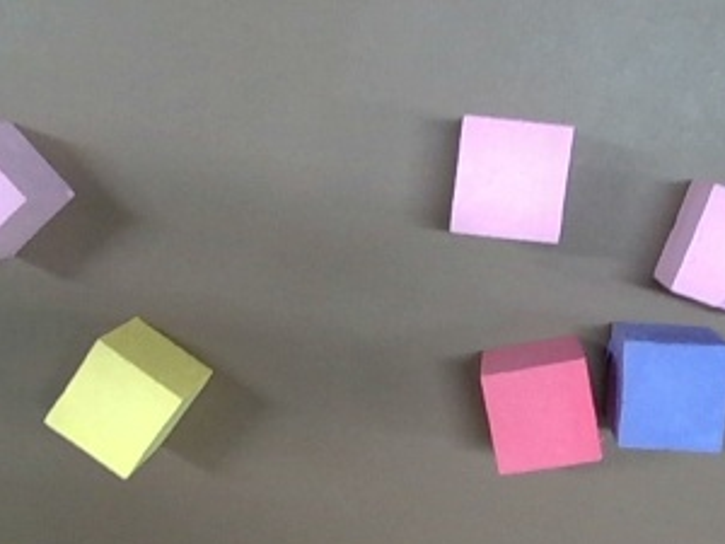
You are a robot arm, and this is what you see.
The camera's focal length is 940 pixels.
**Turn this photo 90° to the right: does the pink cube @ 537,392 end up above or below the yellow block @ 136,385?**
below

**If this image were rotated 180 degrees, on which side of the pink cube @ 537,392 would the yellow block @ 136,385 be, right or left?**
right

